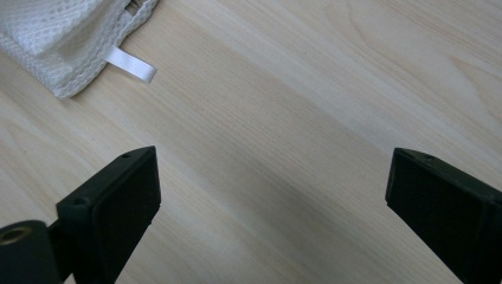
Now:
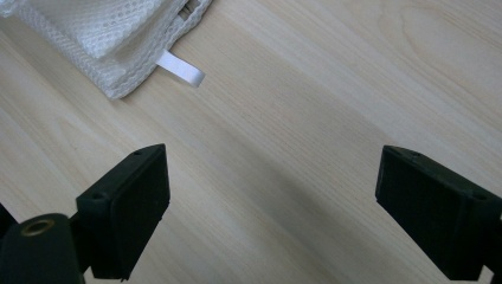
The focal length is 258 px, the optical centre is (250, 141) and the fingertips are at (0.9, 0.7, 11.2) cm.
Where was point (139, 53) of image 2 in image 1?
[86, 49]
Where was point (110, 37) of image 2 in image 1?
[48, 32]
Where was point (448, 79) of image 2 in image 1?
[394, 64]
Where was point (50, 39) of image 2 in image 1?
out of view
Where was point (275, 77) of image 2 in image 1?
[226, 69]
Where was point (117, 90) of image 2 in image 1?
[65, 89]
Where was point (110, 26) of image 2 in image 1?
[49, 22]
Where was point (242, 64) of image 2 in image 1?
[193, 57]
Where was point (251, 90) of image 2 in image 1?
[203, 83]
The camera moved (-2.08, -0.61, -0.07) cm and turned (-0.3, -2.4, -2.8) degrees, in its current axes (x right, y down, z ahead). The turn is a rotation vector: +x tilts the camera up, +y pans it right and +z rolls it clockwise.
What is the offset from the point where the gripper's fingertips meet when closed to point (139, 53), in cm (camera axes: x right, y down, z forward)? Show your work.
Match in image 1: (86, 49)
Lens distortion: small
Without the rotation = (86, 49) rotated by (0.3, 2.4, 2.8) degrees = (105, 42)
Disparity in x = 105 - 139 = -34 px
Pixels from centre = 105 - 250 = -145 px
Depth = (focal length · move right - pixels from centre · move ahead) / disparity = (258 · (-2.08) - (-145) · (-0.07)) / (-34) = (-536.64 - 10.15) / (-34) = -546.79 / (-34) = 16.1 cm
Right of the camera = (x - centre x) · depth / focal length = (139 - 250) · 16.1 / 258 = -6.9 cm
Down from the camera = (y - centre y) · depth / focal length = (53 - 141) · 16.1 / 258 = -5.5 cm
From the fingertips = (right, down, depth) - fingertips = (-6.9, -5.5, 16.1) - (0.9, 0.7, 11.2) = (-7.8, -6.2, 4.9) cm
Between the fingers? no
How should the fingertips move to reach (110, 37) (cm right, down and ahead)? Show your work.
Match in image 1: (48, 32)
Lens distortion: small
Without the rotation = (48, 32) rotated by (0.3, 2.4, 2.8) degrees = (70, 25)
Disparity in x = 70 - 110 = -40 px
Pixels from centre = 70 - 250 = -180 px
Depth = (focal length · move right - pixels from centre · move ahead) / disparity = (258 · (-2.08) - (-180) · (-0.07)) / (-40) = (-536.64 - 12.6) / (-40) = -549.24 / (-40) = 13.7 cm
Right of the camera = (x - centre x) · depth / focal length = (110 - 250) · 13.7 / 258 = -7.4 cm
Down from the camera = (y - centre y) · depth / focal length = (37 - 141) · 13.7 / 258 = -5.5 cm
From the fingertips = (right, down, depth) - fingertips = (-7.4, -5.5, 13.7) - (0.9, 0.7, 11.2) = (-8.3, -6.2, 2.5) cm
Between the fingers? no
